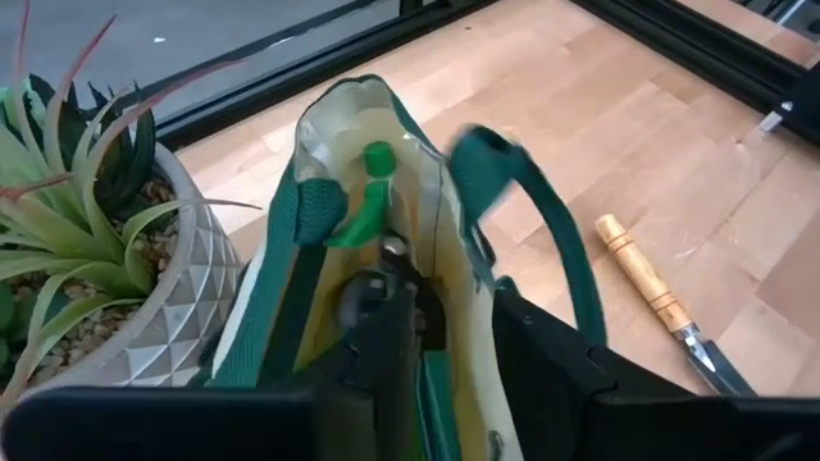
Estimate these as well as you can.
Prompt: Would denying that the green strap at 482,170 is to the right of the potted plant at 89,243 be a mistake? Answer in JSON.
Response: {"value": "yes"}

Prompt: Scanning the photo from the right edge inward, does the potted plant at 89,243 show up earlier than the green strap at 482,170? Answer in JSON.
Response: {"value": "no"}

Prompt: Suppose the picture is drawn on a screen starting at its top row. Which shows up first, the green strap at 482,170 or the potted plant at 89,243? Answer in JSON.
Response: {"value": "the green strap"}

